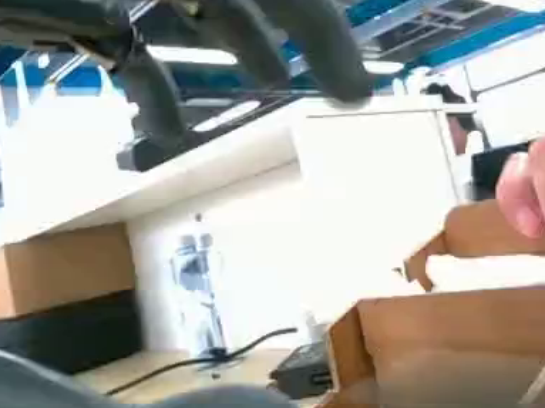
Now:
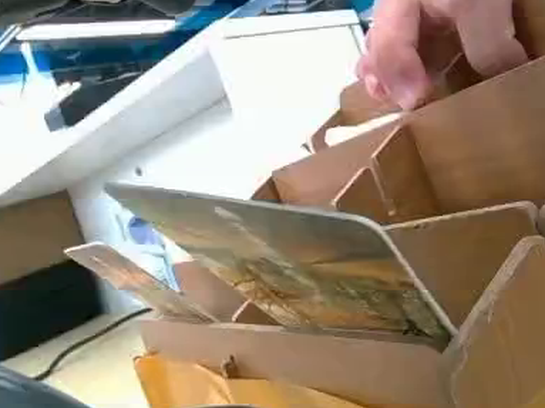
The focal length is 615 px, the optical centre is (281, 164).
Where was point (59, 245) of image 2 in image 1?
[109, 275]
